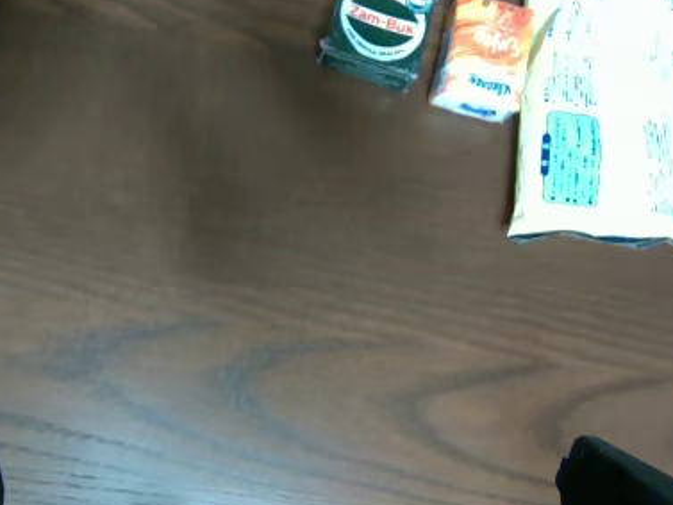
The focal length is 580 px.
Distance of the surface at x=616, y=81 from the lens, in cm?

Its depth is about 39.0 centimetres.

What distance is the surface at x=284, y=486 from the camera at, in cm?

Roughly 33.8 centimetres.

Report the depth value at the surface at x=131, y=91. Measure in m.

0.354 metres from the camera.

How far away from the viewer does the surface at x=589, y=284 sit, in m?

I'd say 0.402 metres.

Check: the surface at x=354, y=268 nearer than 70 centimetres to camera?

Yep

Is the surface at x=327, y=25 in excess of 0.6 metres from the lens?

Nope

